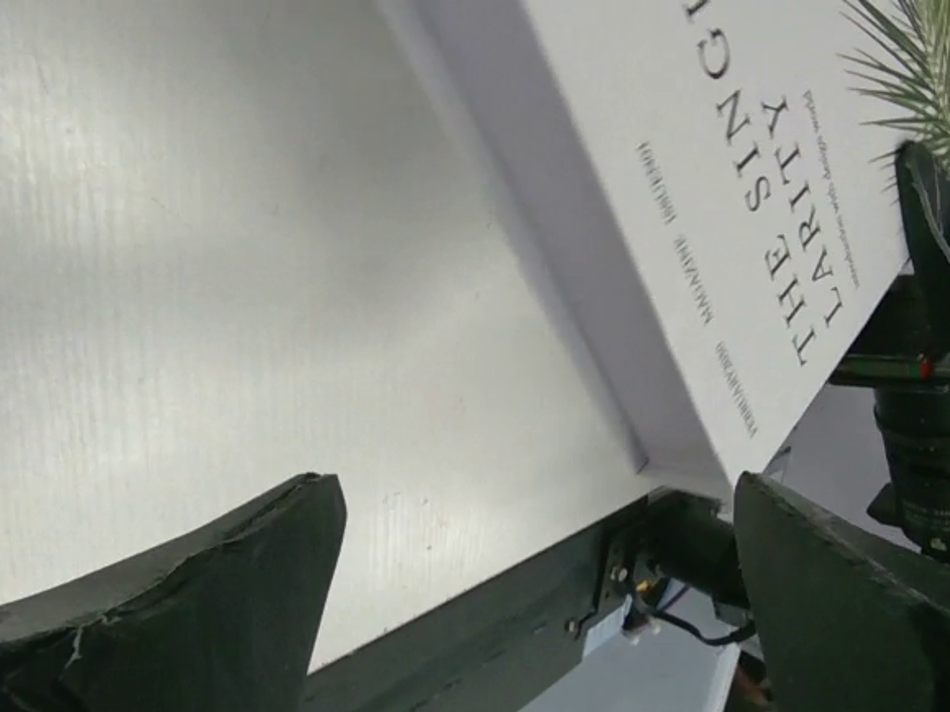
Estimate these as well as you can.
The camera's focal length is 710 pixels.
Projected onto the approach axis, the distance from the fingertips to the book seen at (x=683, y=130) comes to 7.0 cm.
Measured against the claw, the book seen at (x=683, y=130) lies right.
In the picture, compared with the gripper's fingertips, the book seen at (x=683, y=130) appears higher.
